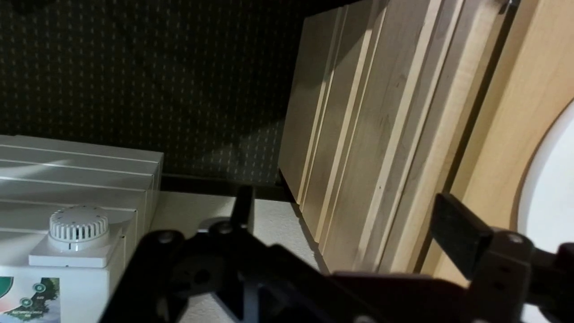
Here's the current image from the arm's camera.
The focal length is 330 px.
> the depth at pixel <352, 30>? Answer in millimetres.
Looks like 521 mm.
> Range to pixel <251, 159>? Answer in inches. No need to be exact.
Somewhere near 41 in.
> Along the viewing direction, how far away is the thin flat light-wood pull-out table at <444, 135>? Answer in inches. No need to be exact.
The depth is 12 in.
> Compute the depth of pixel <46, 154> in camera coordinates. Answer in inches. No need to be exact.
Close to 26 in.
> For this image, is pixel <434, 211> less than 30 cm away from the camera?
yes
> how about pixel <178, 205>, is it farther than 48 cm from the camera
yes
